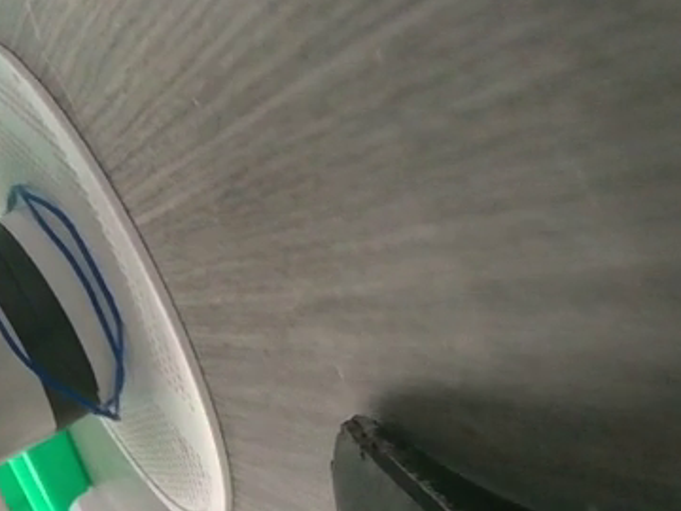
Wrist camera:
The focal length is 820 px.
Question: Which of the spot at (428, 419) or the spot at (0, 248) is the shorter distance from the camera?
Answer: When the spot at (428, 419) and the spot at (0, 248) are compared by distance to the camera, the closer is the spot at (428, 419).

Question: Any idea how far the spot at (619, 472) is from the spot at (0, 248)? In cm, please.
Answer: Between the spot at (619, 472) and the spot at (0, 248), the distance is 21.9 cm.

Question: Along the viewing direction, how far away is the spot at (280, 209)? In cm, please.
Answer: Along the camera's viewing axis, the spot at (280, 209) is 14.4 cm out.

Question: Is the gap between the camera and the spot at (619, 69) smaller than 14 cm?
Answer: Yes.

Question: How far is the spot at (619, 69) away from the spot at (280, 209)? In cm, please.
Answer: From the spot at (619, 69) to the spot at (280, 209) it is 7.2 cm.

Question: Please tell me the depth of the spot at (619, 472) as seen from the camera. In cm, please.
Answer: Along the camera's viewing axis, the spot at (619, 472) is 10.3 cm out.

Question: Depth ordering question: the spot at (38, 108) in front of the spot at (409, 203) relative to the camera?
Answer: No.

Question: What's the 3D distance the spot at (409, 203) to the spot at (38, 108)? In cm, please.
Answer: The estimated distance from the spot at (38, 108) to the spot at (409, 203) is 15.3 cm.

